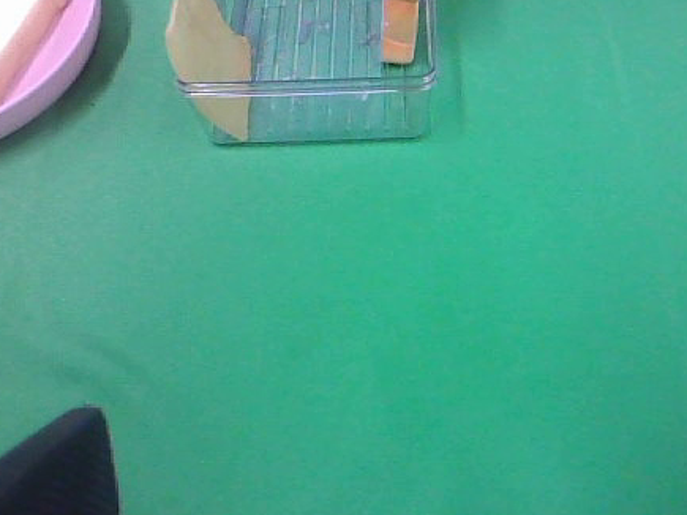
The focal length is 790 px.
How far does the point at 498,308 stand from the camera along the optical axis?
1.220ft

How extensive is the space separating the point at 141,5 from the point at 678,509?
42.2cm

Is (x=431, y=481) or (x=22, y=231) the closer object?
(x=431, y=481)

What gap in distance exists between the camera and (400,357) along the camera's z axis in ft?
1.189

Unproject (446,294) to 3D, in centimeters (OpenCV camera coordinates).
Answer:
(5.0, 1.8, 37.9)

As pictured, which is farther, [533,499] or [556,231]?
[556,231]

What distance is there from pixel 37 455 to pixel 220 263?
29.9 cm

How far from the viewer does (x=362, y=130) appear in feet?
1.413

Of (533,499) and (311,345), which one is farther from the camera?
(311,345)

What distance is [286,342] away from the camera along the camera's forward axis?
372mm

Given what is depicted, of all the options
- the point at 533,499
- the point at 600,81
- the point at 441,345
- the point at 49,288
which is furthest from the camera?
the point at 600,81

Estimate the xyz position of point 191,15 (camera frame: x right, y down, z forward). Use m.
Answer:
(-0.078, -0.125, 0.413)

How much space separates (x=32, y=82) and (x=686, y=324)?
381mm

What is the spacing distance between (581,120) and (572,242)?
0.083 m

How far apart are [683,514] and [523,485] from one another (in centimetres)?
6.4

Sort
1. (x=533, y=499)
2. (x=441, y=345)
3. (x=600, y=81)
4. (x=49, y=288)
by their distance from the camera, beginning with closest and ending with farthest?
(x=533, y=499) < (x=441, y=345) < (x=49, y=288) < (x=600, y=81)

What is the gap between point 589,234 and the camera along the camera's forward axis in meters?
0.391

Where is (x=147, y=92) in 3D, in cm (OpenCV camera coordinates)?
(-11.4, -9.7, 47.1)

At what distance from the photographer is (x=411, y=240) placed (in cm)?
39.7

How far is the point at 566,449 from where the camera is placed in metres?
0.333

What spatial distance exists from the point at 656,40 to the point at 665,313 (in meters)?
0.188

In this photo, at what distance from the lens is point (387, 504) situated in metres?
0.328

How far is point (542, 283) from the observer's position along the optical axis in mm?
377
